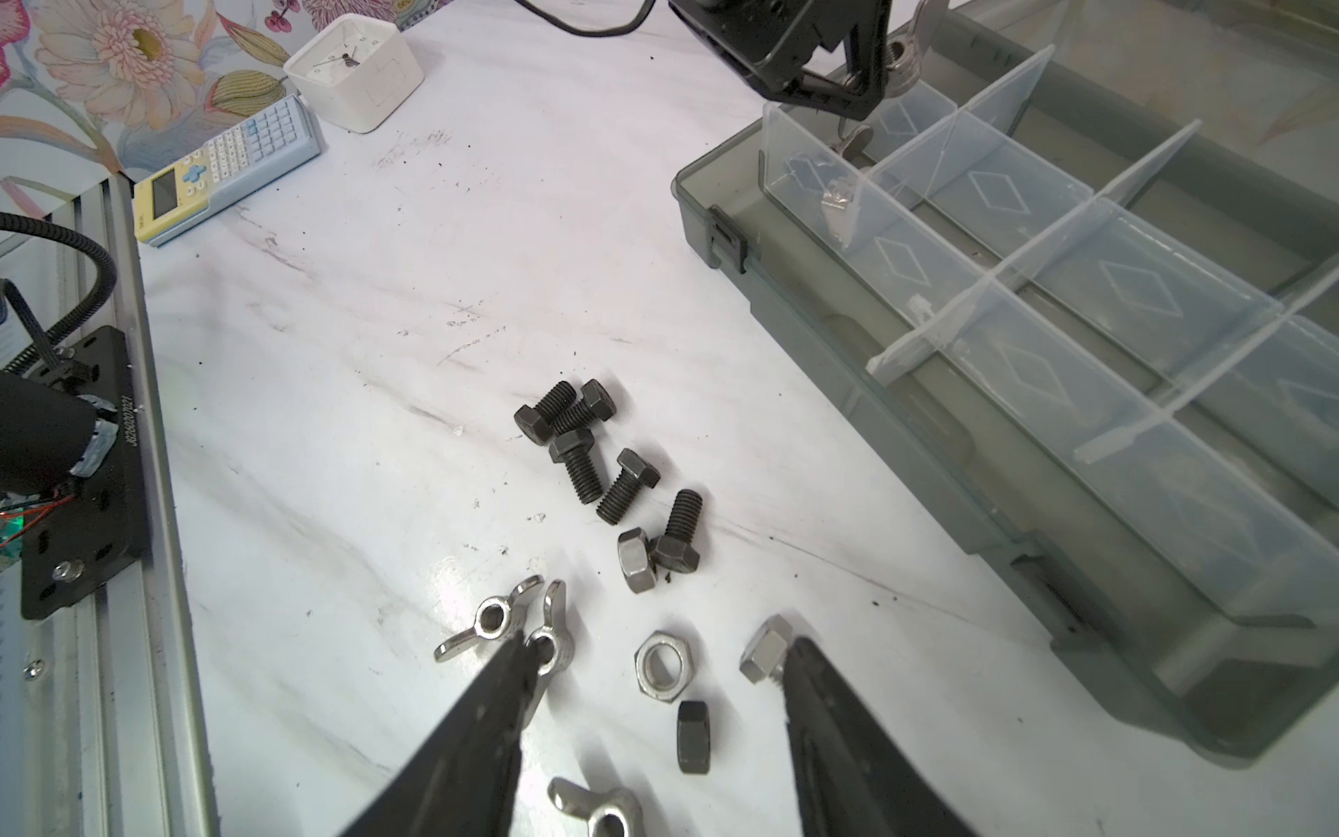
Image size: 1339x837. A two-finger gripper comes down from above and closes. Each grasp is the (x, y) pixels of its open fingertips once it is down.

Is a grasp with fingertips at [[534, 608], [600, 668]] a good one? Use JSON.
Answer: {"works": false, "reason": "misses"}

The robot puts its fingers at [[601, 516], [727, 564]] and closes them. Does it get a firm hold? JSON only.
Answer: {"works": false, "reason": "blocked"}

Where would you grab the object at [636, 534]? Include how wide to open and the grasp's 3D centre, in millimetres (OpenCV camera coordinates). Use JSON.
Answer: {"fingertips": [[614, 560], [718, 527]], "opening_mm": 53, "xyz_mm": [6, 68, 227]}

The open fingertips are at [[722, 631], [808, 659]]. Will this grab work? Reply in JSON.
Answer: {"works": true}

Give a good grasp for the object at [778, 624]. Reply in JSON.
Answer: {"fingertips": [[724, 628], [804, 665]]}

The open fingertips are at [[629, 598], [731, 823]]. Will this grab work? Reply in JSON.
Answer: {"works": false, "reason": "blocked"}

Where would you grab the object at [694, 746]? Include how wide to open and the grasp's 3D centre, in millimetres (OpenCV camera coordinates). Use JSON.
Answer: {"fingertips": [[612, 662], [739, 729]], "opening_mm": 59, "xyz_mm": [8, 121, 202]}

